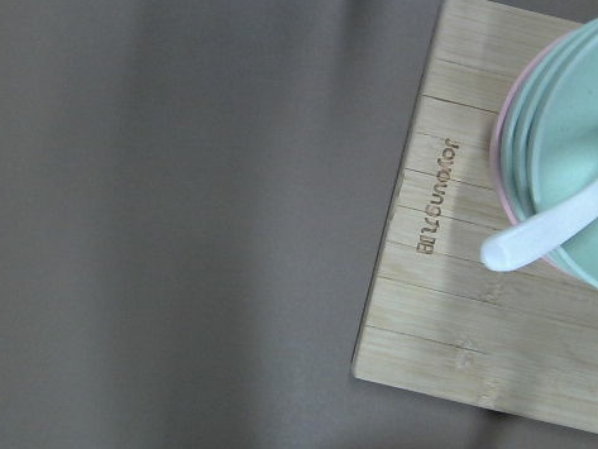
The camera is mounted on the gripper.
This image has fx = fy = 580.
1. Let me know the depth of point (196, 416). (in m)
0.38 meters.
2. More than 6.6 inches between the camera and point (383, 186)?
Yes.
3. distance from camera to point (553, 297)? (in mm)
358 millimeters.
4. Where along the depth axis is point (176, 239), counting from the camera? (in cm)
37 centimeters.
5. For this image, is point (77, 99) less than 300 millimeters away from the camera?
No.
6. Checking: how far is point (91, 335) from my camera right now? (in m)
0.38 meters.
